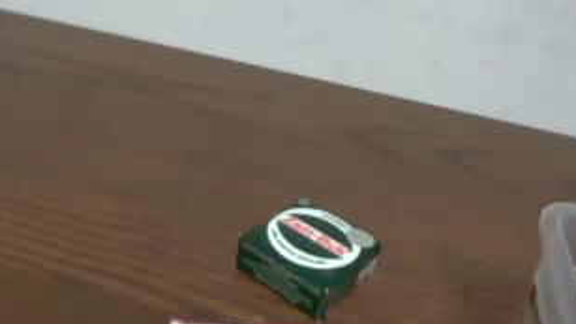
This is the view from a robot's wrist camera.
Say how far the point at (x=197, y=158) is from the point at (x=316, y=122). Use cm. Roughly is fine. Around 13 centimeters
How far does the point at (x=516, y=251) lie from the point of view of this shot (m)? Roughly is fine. Around 0.42 meters
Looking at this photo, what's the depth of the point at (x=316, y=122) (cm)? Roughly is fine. Around 54 centimeters
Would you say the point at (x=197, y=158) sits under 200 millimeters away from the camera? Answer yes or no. No
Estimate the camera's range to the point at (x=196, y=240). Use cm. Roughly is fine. Around 38 centimeters
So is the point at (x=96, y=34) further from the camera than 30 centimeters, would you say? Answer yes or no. Yes
